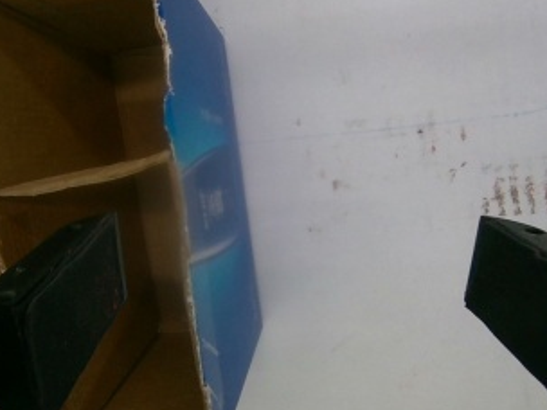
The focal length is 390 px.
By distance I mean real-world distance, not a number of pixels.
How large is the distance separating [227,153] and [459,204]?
187 millimetres

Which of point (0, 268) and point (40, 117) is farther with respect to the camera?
point (40, 117)

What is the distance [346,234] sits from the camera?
326 mm

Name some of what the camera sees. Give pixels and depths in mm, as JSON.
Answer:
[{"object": "box", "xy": [65, 159], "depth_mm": 242}]

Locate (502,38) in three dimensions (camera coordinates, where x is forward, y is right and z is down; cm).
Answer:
(29.4, 16.9, -12.3)

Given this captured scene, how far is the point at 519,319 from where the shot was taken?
8.3cm

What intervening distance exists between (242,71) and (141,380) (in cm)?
25.0

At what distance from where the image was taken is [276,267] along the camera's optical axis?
13.18 inches

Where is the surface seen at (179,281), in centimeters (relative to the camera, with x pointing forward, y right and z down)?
(34.2, -8.4, 6.8)

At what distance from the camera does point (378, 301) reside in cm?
33.2

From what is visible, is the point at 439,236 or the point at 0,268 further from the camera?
the point at 439,236

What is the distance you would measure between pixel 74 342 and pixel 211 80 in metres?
0.203

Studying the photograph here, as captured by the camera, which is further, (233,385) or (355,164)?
(355,164)

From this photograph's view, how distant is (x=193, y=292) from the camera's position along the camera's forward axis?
17.1cm

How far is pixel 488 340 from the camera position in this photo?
330 mm

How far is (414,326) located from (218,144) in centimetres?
22.5

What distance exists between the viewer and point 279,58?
1.013 ft

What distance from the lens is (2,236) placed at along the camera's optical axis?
0.600ft
